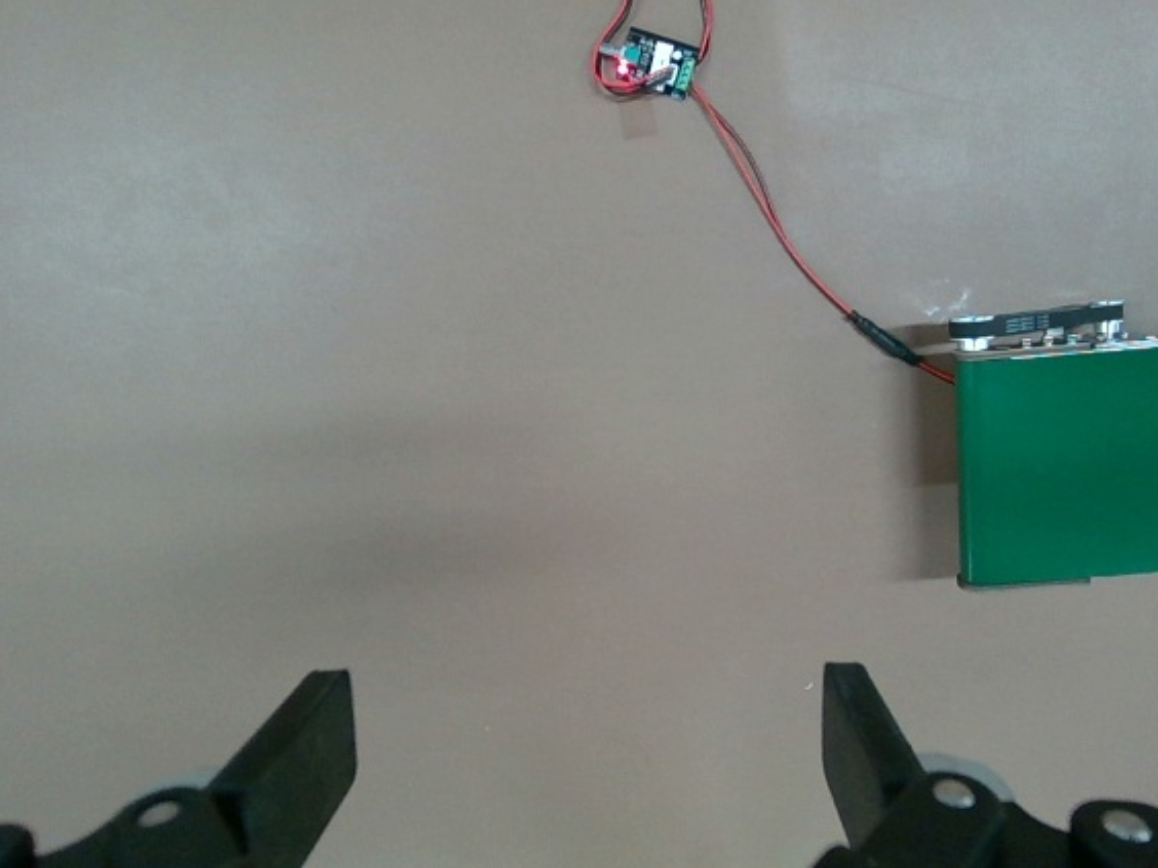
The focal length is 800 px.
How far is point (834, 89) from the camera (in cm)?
53.5
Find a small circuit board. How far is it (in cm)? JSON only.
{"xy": [647, 56], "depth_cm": 52.6}
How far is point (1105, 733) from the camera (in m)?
0.603
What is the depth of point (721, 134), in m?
0.541
